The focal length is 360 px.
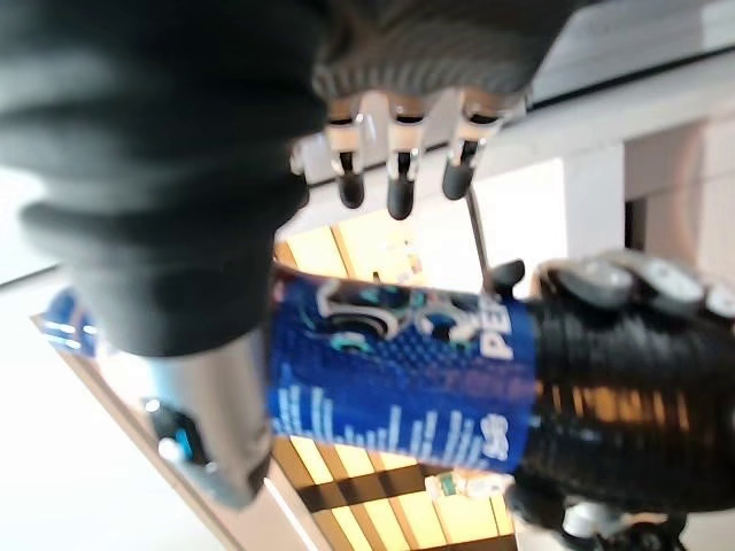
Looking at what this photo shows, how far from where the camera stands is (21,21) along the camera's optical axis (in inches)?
1.48

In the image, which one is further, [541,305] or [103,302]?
[541,305]

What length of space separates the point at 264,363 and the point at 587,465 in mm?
89

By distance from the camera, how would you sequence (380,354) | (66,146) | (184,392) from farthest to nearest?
1. (380,354)
2. (184,392)
3. (66,146)

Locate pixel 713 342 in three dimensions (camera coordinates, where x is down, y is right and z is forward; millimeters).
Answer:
(14, 99, 98)

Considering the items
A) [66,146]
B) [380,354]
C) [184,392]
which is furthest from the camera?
[380,354]

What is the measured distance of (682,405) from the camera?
93mm

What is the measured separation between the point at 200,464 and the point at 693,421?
123 mm

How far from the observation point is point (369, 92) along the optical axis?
0.08 m

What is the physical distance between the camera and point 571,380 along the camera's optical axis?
0.10 meters

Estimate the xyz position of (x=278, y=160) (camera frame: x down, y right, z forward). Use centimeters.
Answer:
(-2.1, -1.1, 5.7)

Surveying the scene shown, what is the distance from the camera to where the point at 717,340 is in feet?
0.33

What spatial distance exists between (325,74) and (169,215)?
0.04 meters

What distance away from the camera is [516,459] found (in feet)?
0.33

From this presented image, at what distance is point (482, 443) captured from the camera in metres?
0.10

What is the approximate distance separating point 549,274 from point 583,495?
0.07 m

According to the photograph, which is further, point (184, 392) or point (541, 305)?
point (541, 305)

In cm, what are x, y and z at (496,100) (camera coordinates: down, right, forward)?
(-4.9, 3.7, 9.2)

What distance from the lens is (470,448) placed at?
0.334 feet

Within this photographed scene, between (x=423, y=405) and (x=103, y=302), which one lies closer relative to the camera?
(x=103, y=302)

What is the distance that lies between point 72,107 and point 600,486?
0.14 m

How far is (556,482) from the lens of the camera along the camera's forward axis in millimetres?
102

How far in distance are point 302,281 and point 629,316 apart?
9.8 cm
